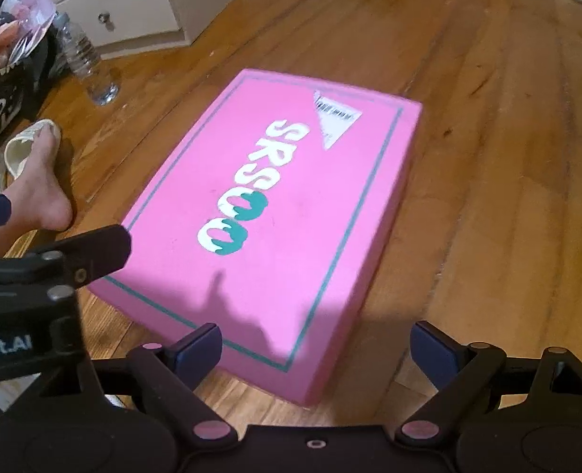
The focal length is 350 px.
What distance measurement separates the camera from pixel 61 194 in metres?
0.440

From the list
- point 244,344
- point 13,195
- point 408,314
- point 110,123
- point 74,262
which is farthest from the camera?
point 110,123

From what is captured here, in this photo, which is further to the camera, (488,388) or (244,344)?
(244,344)

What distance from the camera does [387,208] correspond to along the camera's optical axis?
269 mm

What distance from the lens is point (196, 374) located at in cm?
11.3

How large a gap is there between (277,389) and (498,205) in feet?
1.071

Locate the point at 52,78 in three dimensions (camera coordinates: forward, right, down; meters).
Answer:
(0.730, -0.645, -0.427)

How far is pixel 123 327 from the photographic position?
1.172 ft

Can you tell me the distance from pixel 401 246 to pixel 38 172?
1.606 feet

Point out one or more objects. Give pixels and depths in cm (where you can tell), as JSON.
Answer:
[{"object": "box", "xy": [273, 213], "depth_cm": 26.5}, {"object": "water bottle", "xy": [84, 60]}]

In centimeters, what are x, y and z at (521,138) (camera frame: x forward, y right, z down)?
(41.3, 32.2, -14.4)

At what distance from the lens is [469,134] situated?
42.6 centimetres

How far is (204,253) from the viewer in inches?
10.11

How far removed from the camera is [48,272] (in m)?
0.085

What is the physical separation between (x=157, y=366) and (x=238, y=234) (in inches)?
7.17

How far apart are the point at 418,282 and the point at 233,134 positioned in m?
0.228

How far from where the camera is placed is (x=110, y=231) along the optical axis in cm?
12.4
